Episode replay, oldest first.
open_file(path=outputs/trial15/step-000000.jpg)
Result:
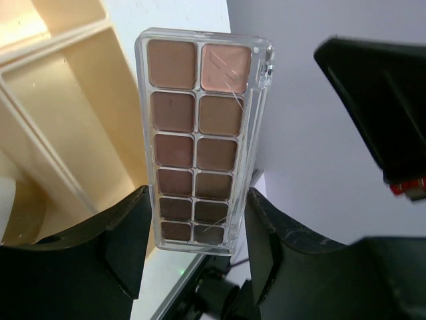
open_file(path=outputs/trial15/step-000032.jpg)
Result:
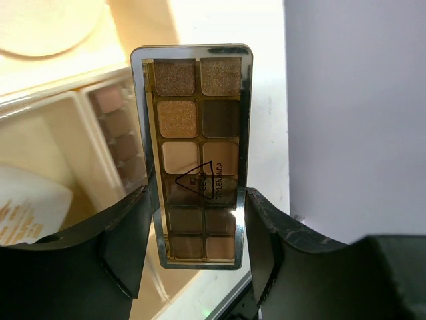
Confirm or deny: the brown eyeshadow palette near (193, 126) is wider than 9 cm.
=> No
